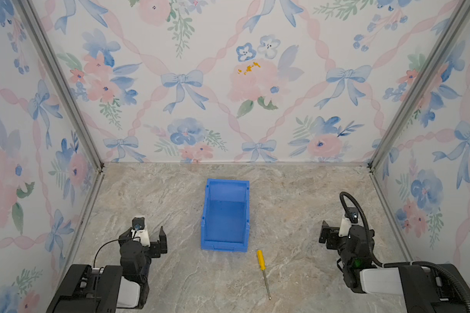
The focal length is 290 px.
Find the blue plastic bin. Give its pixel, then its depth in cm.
(226, 215), 107.2 cm
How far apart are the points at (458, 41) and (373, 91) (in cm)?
24.3
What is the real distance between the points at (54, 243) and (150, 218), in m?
0.317
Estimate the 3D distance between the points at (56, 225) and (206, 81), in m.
0.698
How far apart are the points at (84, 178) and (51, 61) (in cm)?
45.0
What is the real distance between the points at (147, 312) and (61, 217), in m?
0.451
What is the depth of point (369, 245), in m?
0.694
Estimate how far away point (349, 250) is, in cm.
75.7
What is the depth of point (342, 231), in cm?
85.2
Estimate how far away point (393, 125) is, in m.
1.086
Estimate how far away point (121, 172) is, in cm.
120.4
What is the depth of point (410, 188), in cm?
103.4
